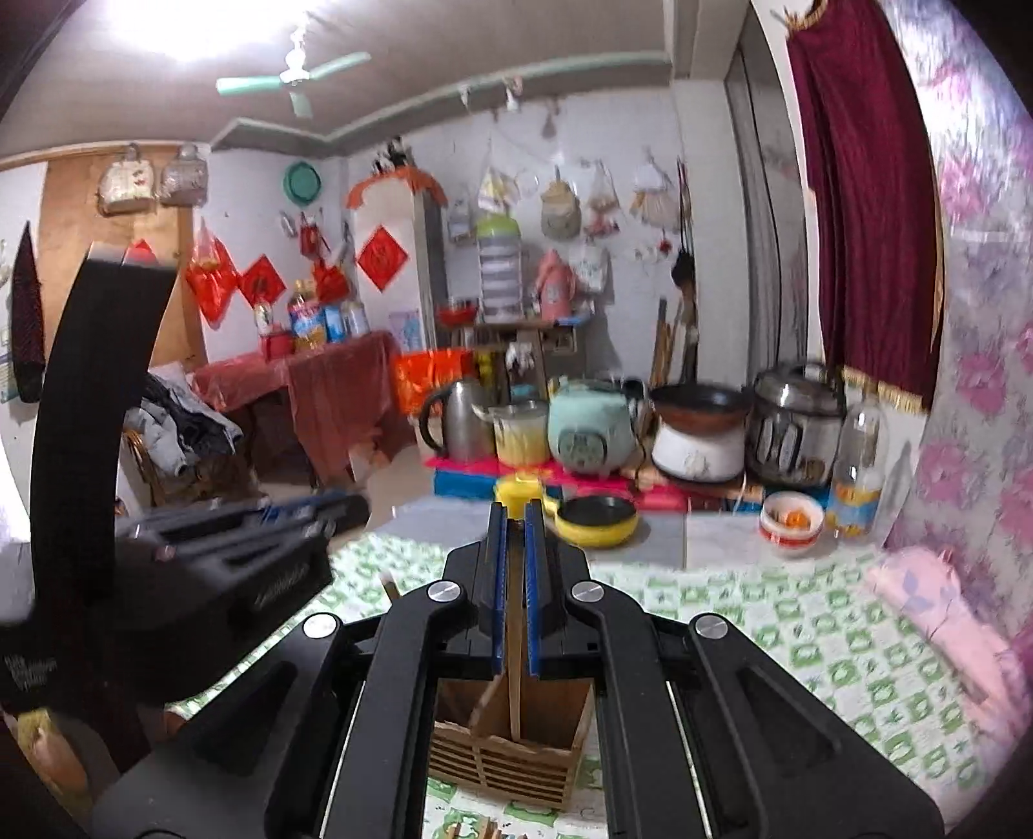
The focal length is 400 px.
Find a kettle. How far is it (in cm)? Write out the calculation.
Location: (468, 438)
Edge pixels: (450, 383), (460, 461)
Span in pixels = √((460 − 450)² + (461 − 383)²) = 79 px
Actual span ≈ 21.9 cm
Distance from the camera = focal length × actual span / span in pixels = 400 × 21.9 / 79 = 110.9 cm
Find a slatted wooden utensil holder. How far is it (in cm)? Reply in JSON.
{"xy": [540, 717], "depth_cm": 24.9}
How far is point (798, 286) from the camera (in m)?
1.556
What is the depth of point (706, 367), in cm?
205.8
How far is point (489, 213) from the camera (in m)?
2.331
